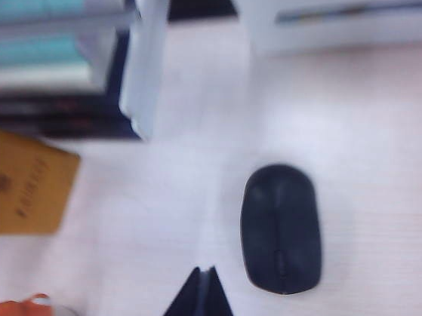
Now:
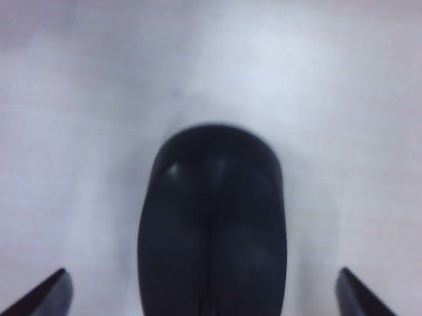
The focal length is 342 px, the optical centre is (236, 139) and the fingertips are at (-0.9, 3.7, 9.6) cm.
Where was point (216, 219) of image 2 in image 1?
[280, 211]
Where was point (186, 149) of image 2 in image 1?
[262, 176]
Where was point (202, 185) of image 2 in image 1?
[271, 194]
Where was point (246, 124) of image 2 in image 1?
[293, 162]
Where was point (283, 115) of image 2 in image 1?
[313, 156]
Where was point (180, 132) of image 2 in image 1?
[258, 171]
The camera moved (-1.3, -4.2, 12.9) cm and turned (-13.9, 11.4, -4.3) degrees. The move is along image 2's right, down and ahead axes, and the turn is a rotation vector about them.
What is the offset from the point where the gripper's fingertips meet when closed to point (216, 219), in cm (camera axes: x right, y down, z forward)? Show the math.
Match in image 1: (280, 211)
Lens distortion: small
Without the rotation = (280, 211) rotated by (13.9, -11.4, 4.3) degrees = (209, 127)
Parallax in y = 127 − 219 = -92 px
Pixels from centre = 127 − 139 = -12 px
Depth = (focal length × move down − pixels from centre × move ahead) ÷ parallax = (342 × (-4.2) − (-12) × 12.9) ÷ (-92) = (-1436.4 − (-154.8)) ÷ (-92) = -1281.6 ÷ (-92) = 13.9 cm
Right of the camera = (x − centre x) × depth ÷ focal length = (216 − 236) × 13.9 ÷ 342 = -0.8 cm
Down from the camera = (y − centre y) × depth ÷ focal length = (219 − 139) × 13.9 ÷ 342 = 3.3 cm
Offset = (right, down, depth) − fingertips = (-0.8, 3.3, 13.9) − (-0.9, 3.7, 9.6) = (0.1, -0.4, 4.3) cm
Between the fingers? no
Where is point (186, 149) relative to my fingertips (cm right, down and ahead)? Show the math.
Match in image 1: (262, 176)
Lens distortion: small
Without the rotation = (262, 176) rotated by (13.9, -11.4, 4.3) degrees = (194, 92)
Parallax in y = 92 − 149 = -57 px
Pixels from centre = 92 − 139 = -47 px
Depth = (focal length × move down − pixels from centre × move ahead) ÷ parallax = (342 × (-4.2) − (-47) × 12.9) ÷ (-57) = (-1436.4 − (-606.3)) ÷ (-57) = -830.1 ÷ (-57) = 14.6 cm
Right of the camera = (x − centre x) × depth ÷ focal length = (186 − 236) × 14.6 ÷ 342 = -2.1 cm
Down from the camera = (y − centre y) × depth ÷ focal length = (149 − 139) × 14.6 ÷ 342 = 0.4 cm
Offset = (right, down, depth) − fingertips = (-2.1, 0.4, 14.6) − (-0.9, 3.7, 9.6) = (-1.2, -3.3, 5.0) cm
Between the fingers? no
